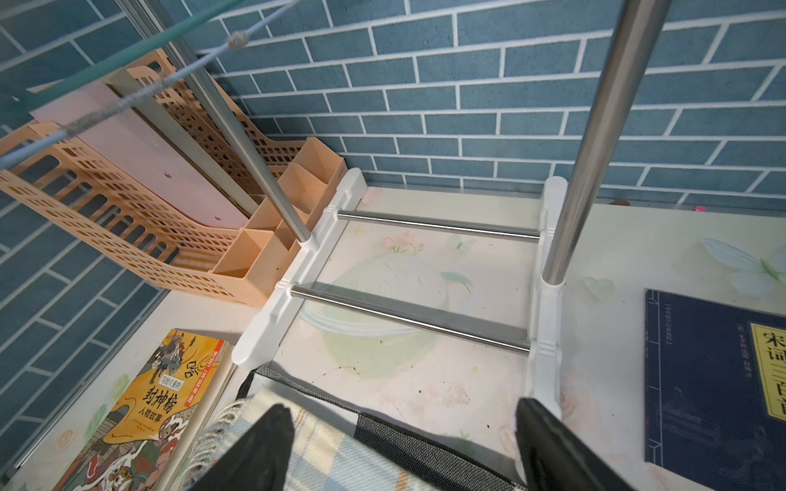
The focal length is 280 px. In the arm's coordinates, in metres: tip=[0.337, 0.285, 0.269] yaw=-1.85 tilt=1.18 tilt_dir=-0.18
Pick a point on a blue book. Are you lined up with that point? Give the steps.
Blue book: pixel (713, 346)
Going straight down, the gripper lands at: (452, 474)
Error right in the picture ≈ 0.293 m
Error up in the picture ≈ 0.103 m
Picture right, in the arm's axes = (cos(yaw), sin(yaw)) = (cos(-1.85), sin(-1.85)) = (-0.276, -0.961)
Picture up, in the arm's axes = (-sin(yaw), cos(yaw)) = (0.961, -0.276)
Move = error right × picture right + error up × picture up = 0.293 × (-0.276, -0.961) + 0.103 × (0.961, -0.276) = (0.018, -0.310) m
New position = tip + move = (0.337, 0.285) + (0.018, -0.310) = (0.355, -0.025) m
Length of the move = √(0.018² + (-0.310)²) = 0.311 m
Lined up (within 0.02 m)? 0.311 ≥ 0.02, so no
